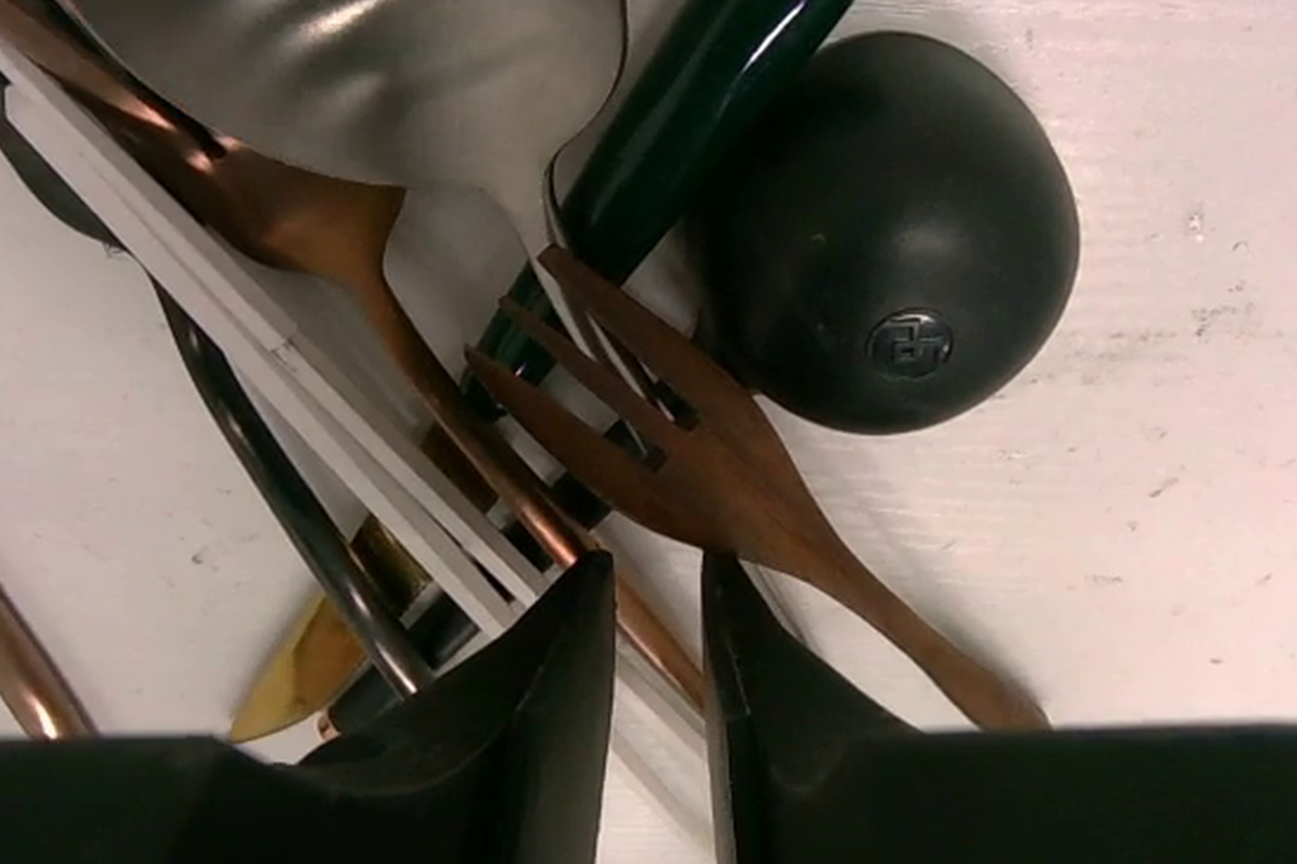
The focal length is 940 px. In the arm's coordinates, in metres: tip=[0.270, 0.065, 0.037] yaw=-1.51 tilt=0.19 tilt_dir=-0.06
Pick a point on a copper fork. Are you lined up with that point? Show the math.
Copper fork: pixel (687, 441)
Where the gripper would land: (658, 515)
Offset right in the image ≈ 0.005 m
Offset up in the image ≈ 0.029 m
Image right, in the arm's axes = (cos(yaw), sin(yaw)) = (cos(-1.51), sin(-1.51)) = (0.061, -0.998)
Image up, in the arm's axes = (-sin(yaw), cos(yaw)) = (0.998, 0.061)
Move = offset right × image right + offset up × image up = 0.005 × (0.061, -0.998) + 0.029 × (0.998, 0.061) = (0.029, -0.003) m
Target = tip + move = (0.270, 0.065) + (0.029, -0.003) = (0.299, 0.062) m
Distance to move = √(0.029² + (-0.003)²) = 0.029 m
Lined up (within 0.02 m)? 0.029 ≥ 0.02, so no
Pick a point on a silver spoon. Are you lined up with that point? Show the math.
Silver spoon: pixel (332, 15)
Where the gripper would land: (658, 515)
Offset right in the image ≈ -0.029 m
Offset up in the image ≈ 0.085 m
Image right, in the arm's axes = (cos(yaw), sin(yaw)) = (cos(-1.51), sin(-1.51)) = (0.061, -0.998)
Image up, in the arm's axes = (-sin(yaw), cos(yaw)) = (0.998, 0.061)
Move = offset right × image right + offset up × image up = -0.029 × (0.061, -0.998) + 0.085 × (0.998, 0.061) = (0.083, 0.034) m
Target = tip + move = (0.270, 0.065) + (0.083, 0.034) = (0.353, 0.099) m
Distance to move = √(0.083² + 0.034²) = 0.090 m
Lined up (within 0.02 m)? 0.090 ≥ 0.02, so no
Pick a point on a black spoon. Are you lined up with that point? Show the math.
Black spoon: pixel (900, 228)
Where the gripper would land: (658, 515)
Offset right in the image ≈ 0.028 m
Offset up in the image ≈ 0.063 m
Image right, in the arm's axes = (cos(yaw), sin(yaw)) = (cos(-1.51), sin(-1.51)) = (0.061, -0.998)
Image up, in the arm's axes = (-sin(yaw), cos(yaw)) = (0.998, 0.061)
Move = offset right × image right + offset up × image up = 0.028 × (0.061, -0.998) + 0.063 × (0.998, 0.061) = (0.065, -0.024) m
Target = tip + move = (0.270, 0.065) + (0.065, -0.024) = (0.335, 0.041) m
Distance to move = √(0.065² + (-0.024)²) = 0.069 m
Lined up (within 0.02 m)? 0.069 ≥ 0.02, so no
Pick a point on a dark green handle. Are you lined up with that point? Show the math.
Dark green handle: pixel (723, 50)
Where the gripper would land: (658, 515)
Offset right in the image ≈ 0.009 m
Offset up in the image ≈ 0.079 m
Image right, in the arm's axes = (cos(yaw), sin(yaw)) = (cos(-1.51), sin(-1.51)) = (0.061, -0.998)
Image up, in the arm's axes = (-sin(yaw), cos(yaw)) = (0.998, 0.061)
Move = offset right × image right + offset up × image up = 0.009 × (0.061, -0.998) + 0.079 × (0.998, 0.061) = (0.079, -0.004) m
Target = tip + move = (0.270, 0.065) + (0.079, -0.004) = (0.349, 0.061) m
Distance to move = √(0.079² + (-0.004)²) = 0.079 m
Lined up (within 0.02 m)? 0.079 ≥ 0.02, so no
